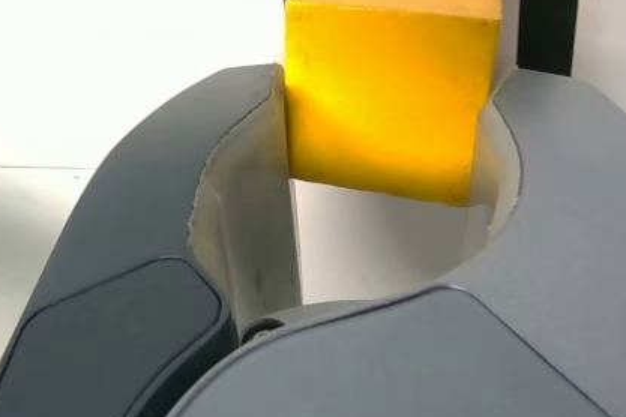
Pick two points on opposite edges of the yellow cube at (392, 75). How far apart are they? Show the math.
Real size ~ 3.8 cm
Opposite edges: (286, 60), (488, 89)
Size in pixels = sqrt((488 - 286)**2 + (89 - 60)**2) = 204 px
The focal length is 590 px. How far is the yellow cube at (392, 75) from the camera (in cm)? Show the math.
Distance from the camera = focal length * real size / size in pixels = 590 * 3.8 / 204 = 11.0 cm
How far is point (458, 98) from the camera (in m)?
0.105
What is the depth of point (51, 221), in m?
0.276
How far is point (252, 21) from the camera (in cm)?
21.4
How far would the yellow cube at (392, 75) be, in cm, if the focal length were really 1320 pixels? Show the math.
Distance from the camera = focal length * real size / size in pixels = 1320 * 3.8 / 204 = 24.6 cm
